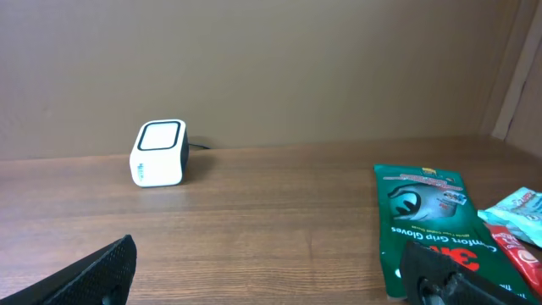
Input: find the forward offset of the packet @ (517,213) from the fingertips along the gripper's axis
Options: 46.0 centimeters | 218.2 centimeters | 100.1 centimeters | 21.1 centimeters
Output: 21.1 centimeters
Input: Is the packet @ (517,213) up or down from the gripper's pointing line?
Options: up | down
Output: down
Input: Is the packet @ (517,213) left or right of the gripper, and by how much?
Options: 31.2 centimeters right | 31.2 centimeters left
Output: 31.2 centimeters right
